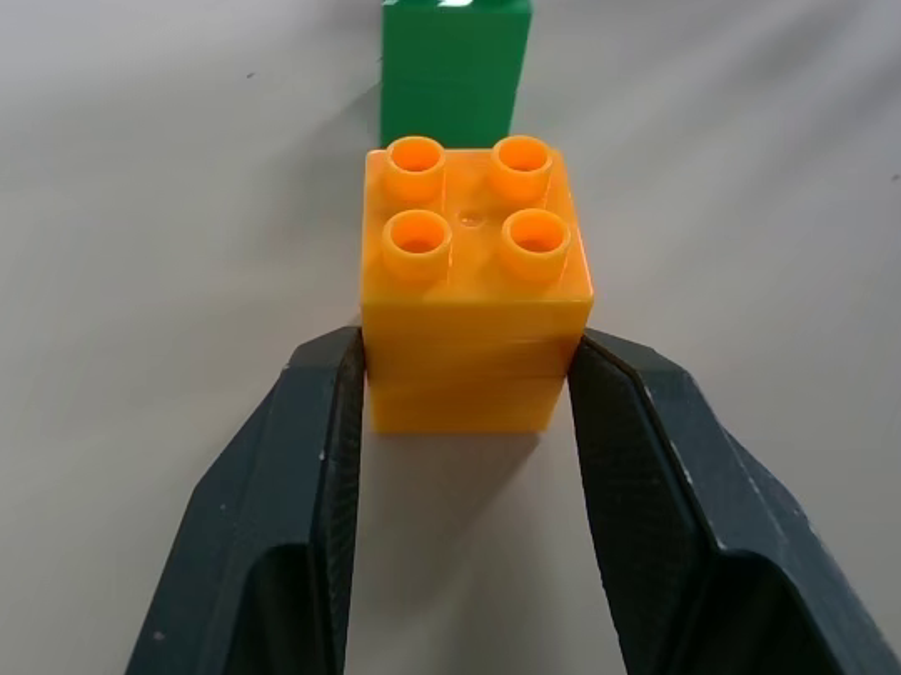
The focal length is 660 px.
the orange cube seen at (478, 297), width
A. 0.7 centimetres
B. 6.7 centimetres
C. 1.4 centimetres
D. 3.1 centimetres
D.
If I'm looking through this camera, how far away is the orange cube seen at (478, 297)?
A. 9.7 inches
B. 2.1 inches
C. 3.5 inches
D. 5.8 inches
C.
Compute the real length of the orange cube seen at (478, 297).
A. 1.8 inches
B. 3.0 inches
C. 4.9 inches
A.
